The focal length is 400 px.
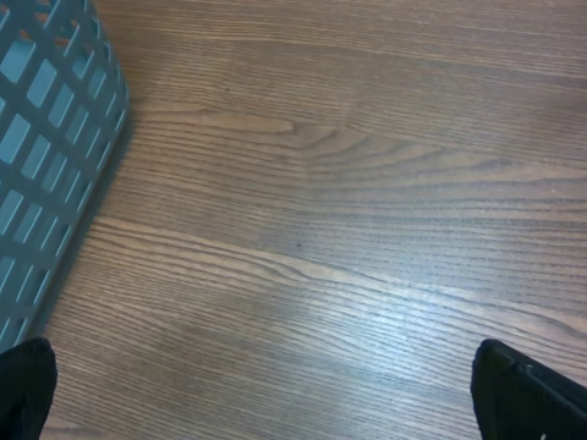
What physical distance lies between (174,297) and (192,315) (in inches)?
0.86

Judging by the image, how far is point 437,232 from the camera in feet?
1.085

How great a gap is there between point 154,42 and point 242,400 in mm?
351

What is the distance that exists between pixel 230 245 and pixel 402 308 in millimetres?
145

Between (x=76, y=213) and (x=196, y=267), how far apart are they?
10.1 centimetres

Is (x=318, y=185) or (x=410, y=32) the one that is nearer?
(x=318, y=185)

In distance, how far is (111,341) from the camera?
30.5 cm

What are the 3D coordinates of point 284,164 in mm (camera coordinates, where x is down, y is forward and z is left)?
(-49, 351, 9)

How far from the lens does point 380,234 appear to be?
33.1cm

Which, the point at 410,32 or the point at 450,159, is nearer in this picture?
the point at 450,159

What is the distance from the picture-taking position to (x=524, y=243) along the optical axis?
327 mm

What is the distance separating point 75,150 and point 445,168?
0.957ft

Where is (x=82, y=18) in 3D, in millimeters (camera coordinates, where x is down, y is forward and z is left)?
(-123, 230, 129)

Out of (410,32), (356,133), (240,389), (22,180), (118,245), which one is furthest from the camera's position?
(410,32)

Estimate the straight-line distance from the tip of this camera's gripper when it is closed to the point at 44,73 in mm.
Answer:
209

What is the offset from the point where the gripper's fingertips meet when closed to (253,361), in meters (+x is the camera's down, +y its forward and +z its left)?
(0.074, 0.206, 0.021)

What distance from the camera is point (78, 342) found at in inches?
12.02

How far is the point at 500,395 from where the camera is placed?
81mm

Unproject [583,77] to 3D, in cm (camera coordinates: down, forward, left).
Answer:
(-12.6, 37.4, -25.7)

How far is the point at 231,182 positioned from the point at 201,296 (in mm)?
101

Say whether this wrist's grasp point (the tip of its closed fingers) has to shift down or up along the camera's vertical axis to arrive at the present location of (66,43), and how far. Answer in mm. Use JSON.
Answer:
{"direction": "up", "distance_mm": 138}

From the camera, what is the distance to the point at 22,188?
0.218m

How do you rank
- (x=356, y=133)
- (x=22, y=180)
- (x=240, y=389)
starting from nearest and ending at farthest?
1. (x=22, y=180)
2. (x=240, y=389)
3. (x=356, y=133)

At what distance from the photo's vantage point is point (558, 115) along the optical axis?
36.3 centimetres

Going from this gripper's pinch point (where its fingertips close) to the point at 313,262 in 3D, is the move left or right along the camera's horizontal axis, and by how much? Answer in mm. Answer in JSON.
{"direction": "right", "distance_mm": 25}

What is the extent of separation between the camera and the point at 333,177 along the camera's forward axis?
347mm

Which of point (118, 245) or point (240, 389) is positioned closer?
point (240, 389)
